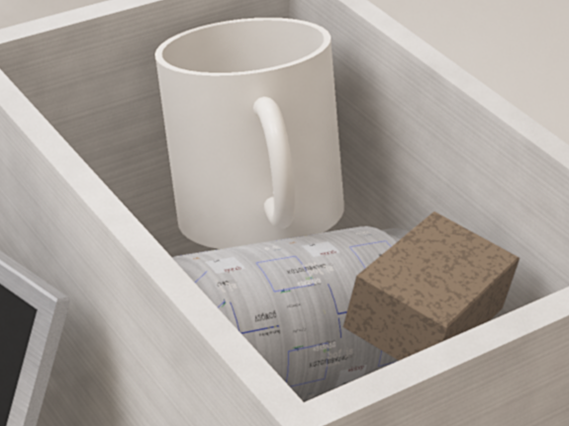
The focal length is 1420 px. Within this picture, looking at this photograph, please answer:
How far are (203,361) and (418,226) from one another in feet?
0.516

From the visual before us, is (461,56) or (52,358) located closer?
(52,358)

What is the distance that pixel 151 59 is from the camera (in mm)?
730

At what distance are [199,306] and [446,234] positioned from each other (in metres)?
0.156

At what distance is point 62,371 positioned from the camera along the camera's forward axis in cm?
67.5

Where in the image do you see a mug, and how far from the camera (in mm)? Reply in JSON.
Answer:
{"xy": [242, 126], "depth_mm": 664}

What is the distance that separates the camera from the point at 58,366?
2.223 ft

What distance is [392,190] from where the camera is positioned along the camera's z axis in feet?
2.402

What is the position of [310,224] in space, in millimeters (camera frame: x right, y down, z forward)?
(13, 6, 695)

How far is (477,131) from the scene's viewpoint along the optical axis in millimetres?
653

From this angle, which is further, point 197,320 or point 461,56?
point 461,56

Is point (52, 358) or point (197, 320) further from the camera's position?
point (52, 358)

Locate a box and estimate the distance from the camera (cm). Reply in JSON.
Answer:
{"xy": [429, 288], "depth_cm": 60.6}

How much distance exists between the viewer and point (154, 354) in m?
0.561

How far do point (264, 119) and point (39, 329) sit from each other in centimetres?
14.0

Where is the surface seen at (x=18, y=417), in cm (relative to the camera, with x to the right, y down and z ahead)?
(-11.3, 8.7, 59.9)

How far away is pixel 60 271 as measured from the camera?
24.81 inches

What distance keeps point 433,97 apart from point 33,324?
0.220m

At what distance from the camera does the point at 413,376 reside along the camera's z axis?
0.500m
